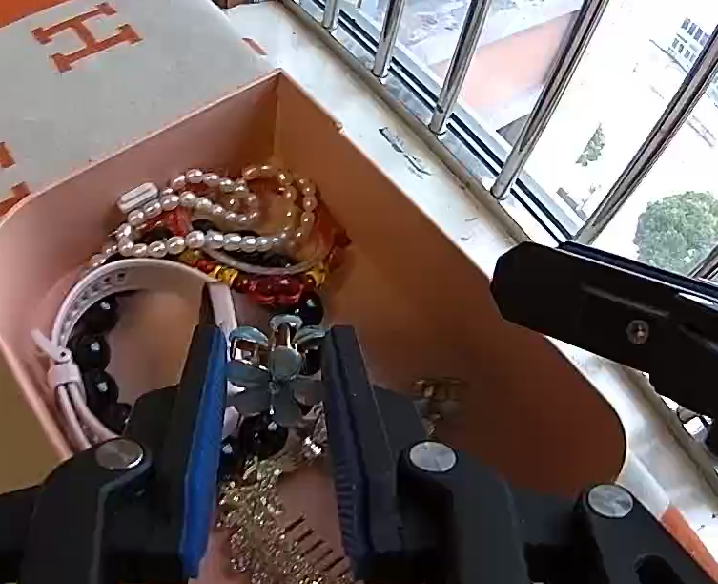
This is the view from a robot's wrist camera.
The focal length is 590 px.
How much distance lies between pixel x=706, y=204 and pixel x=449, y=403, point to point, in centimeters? It's about 42.6 centimeters.
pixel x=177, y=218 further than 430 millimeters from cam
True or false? False.
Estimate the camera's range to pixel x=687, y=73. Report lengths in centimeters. Looks like 42.0 centimeters.
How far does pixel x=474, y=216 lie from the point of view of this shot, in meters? Somewhere near 0.703 meters.
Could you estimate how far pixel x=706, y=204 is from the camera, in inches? 18.7 inches, roughly.
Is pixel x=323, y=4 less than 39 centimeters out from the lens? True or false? False.
